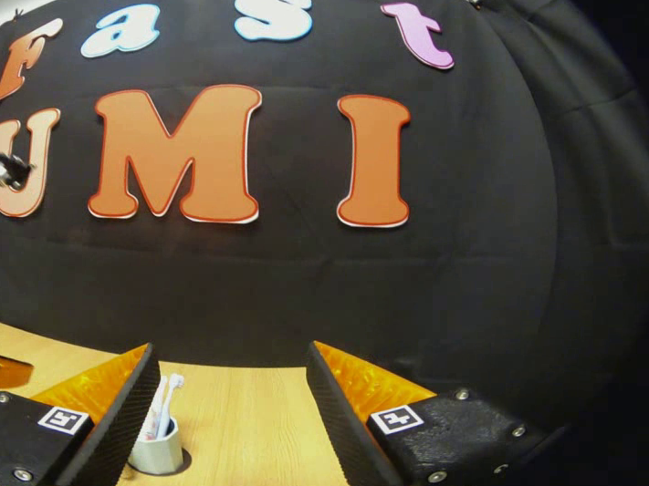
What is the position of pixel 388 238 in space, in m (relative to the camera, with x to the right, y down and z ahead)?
(0.126, -0.008, 0.559)

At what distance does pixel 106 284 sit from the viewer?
453mm

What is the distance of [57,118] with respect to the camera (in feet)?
1.179

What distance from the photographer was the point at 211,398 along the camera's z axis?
466 millimetres

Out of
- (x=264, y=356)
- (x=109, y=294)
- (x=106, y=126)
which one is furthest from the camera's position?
(x=264, y=356)

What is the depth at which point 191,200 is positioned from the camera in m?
0.453

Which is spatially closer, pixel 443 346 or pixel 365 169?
pixel 365 169

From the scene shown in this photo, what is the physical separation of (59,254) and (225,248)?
37.2cm

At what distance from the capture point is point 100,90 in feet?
1.244

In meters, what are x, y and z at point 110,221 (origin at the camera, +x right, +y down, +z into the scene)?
(-0.390, -0.042, 0.430)

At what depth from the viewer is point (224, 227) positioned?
48.0cm

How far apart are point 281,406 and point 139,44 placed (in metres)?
0.905

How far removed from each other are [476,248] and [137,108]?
0.794 m

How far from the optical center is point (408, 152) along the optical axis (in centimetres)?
54.1

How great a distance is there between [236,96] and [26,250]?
0.613m

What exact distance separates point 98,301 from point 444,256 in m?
0.744

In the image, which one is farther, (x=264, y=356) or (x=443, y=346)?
(x=443, y=346)

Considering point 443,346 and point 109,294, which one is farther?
point 443,346

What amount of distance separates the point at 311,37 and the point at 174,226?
20.46 inches

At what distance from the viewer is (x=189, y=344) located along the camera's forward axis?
0.524 meters

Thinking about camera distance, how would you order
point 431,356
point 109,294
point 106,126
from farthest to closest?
point 431,356 > point 109,294 > point 106,126

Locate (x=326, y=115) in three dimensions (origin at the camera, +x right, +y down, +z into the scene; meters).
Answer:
(0.017, -0.260, 0.487)

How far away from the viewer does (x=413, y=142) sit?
0.541 meters
